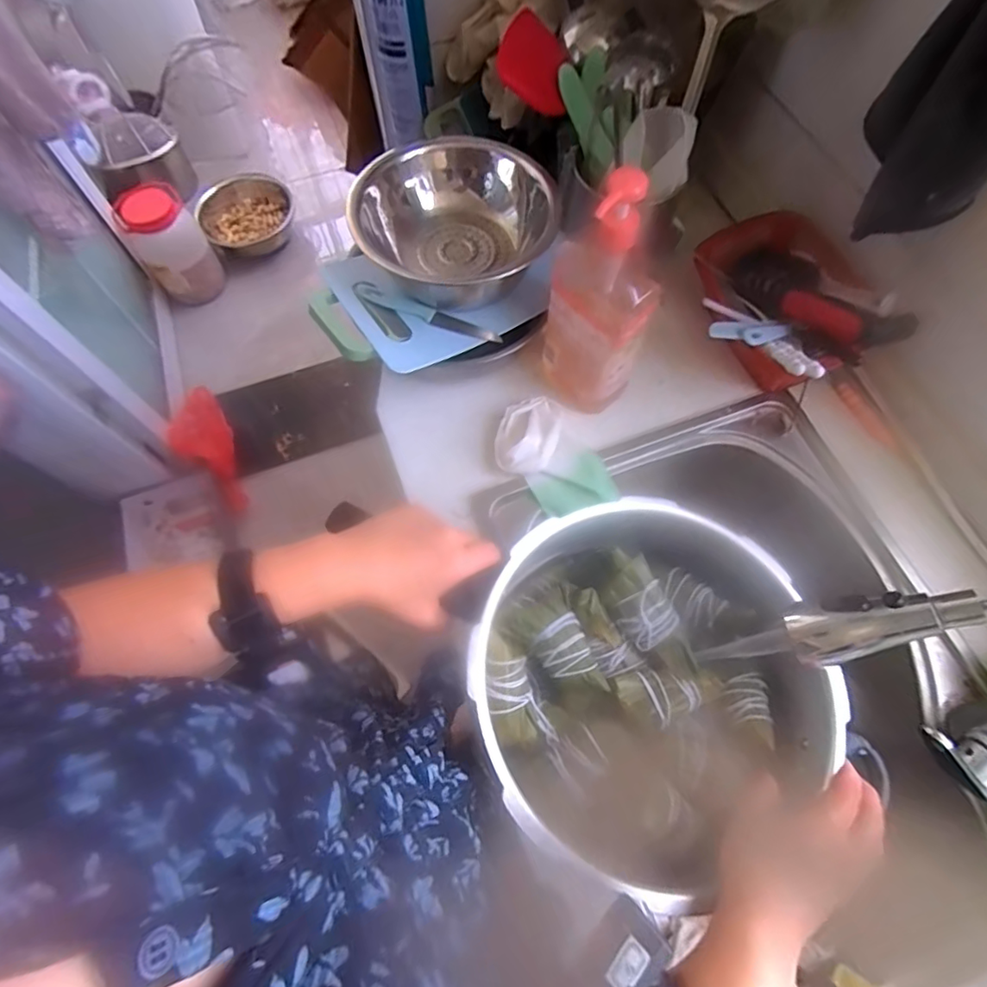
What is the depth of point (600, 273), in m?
0.52
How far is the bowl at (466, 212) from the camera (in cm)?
61.8
